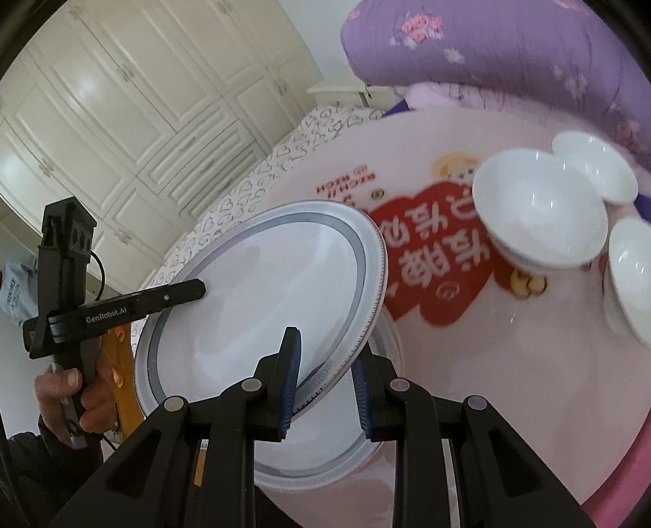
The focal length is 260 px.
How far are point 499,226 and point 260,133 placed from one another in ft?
5.679

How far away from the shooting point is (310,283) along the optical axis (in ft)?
0.536

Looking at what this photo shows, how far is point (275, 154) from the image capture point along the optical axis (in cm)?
133.8

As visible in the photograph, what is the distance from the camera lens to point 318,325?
0.141 meters

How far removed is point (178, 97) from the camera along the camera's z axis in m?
1.144

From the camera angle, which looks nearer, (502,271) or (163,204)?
(502,271)

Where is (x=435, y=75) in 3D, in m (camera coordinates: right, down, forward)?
(0.261, -0.448, 0.449)

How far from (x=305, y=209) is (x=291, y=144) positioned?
1.307 m

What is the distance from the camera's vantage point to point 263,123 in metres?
1.533

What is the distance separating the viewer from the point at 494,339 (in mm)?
166

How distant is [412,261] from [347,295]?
4.94 inches

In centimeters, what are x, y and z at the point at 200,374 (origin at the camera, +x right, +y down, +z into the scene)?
(-8.9, 7.9, 15.7)

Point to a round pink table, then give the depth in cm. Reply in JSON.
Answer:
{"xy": [474, 362], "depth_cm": 16.5}

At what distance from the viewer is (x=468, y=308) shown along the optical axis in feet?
0.621

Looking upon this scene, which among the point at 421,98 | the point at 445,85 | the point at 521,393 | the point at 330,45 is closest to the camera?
the point at 521,393

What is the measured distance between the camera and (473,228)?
223 millimetres

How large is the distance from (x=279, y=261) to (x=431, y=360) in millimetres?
141

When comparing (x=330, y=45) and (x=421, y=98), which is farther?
(x=330, y=45)
